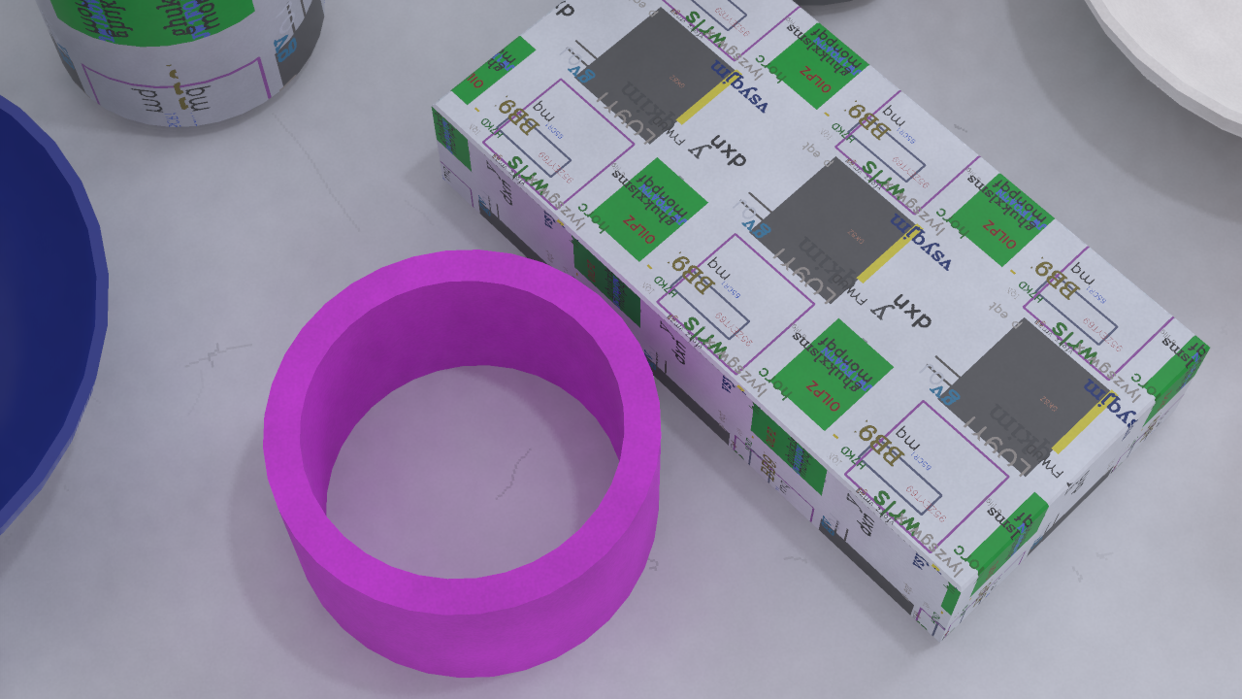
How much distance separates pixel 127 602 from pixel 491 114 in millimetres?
153

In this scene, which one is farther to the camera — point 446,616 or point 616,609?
point 616,609

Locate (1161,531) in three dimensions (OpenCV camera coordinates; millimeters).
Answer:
(136, 46, 538)

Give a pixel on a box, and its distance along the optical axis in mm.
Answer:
[822, 279], 526 mm

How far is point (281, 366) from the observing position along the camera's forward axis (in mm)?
506

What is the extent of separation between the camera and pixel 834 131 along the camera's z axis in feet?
1.785

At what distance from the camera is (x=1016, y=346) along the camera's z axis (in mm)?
518

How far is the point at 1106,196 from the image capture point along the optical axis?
22.84 inches

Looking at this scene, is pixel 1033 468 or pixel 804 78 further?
pixel 804 78

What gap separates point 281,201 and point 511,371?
0.082 metres

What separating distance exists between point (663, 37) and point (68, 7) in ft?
0.499

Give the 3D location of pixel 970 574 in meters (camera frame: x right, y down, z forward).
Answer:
(0.081, 0.052, 0.492)

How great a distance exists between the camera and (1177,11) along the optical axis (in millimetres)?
601

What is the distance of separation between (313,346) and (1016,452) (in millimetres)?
169

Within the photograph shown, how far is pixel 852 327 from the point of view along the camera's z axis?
20.47 inches

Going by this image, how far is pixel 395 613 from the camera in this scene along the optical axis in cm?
48.5

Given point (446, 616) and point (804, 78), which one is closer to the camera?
point (446, 616)

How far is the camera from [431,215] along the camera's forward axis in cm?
57.9
